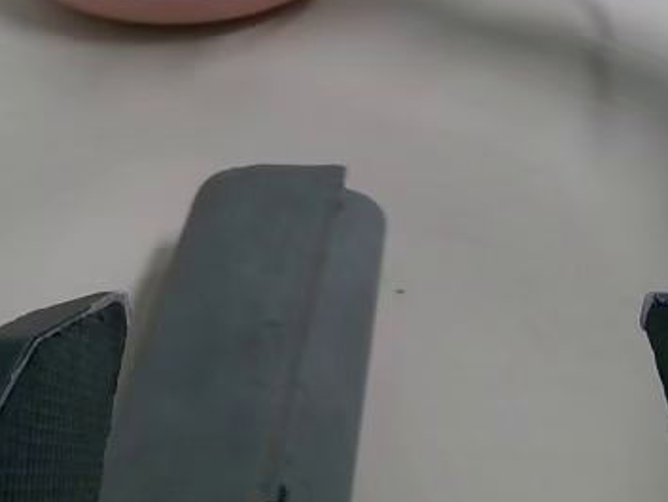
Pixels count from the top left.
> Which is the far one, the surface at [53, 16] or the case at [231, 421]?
surface at [53, 16]
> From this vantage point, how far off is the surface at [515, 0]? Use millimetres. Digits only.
373
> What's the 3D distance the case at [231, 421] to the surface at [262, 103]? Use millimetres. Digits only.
175
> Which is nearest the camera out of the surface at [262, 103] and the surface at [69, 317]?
surface at [69, 317]
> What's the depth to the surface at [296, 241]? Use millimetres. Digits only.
208
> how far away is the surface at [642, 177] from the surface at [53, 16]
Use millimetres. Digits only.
280
